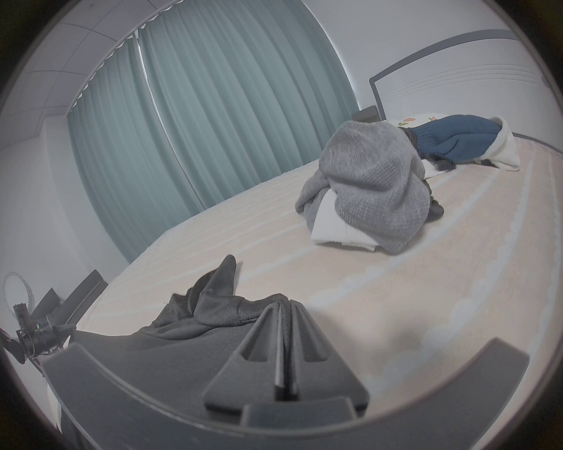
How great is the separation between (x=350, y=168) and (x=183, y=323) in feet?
0.802

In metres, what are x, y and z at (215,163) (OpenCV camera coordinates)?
(-0.577, -0.538, 1.204)

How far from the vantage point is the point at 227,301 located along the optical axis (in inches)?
4.84

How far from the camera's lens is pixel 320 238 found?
6.94 inches

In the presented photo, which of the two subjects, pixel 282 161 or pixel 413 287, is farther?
pixel 282 161

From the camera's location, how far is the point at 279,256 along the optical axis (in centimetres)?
20.6

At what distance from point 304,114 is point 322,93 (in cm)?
28.9

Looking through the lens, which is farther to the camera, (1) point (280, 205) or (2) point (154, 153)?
(2) point (154, 153)

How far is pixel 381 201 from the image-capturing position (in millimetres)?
112

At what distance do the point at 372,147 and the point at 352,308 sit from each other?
17.2 cm

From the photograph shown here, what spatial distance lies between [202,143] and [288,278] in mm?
1412

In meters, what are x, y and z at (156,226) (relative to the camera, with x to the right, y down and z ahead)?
(-1.391, 0.012, 1.398)

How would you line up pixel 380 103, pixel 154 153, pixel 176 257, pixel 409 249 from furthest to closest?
1. pixel 154 153
2. pixel 380 103
3. pixel 176 257
4. pixel 409 249

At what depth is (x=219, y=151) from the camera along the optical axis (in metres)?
1.168

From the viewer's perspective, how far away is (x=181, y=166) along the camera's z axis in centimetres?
118.7

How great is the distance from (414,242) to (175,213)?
1738 mm

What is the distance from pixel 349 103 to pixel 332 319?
1700mm

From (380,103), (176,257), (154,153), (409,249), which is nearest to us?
(409,249)

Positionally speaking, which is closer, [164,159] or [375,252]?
[375,252]

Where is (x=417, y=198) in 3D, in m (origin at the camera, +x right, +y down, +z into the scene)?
(0.119, -0.023, 0.104)

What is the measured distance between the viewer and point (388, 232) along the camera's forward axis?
4.42 inches

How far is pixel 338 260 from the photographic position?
0.512ft

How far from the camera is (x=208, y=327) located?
4.32 inches
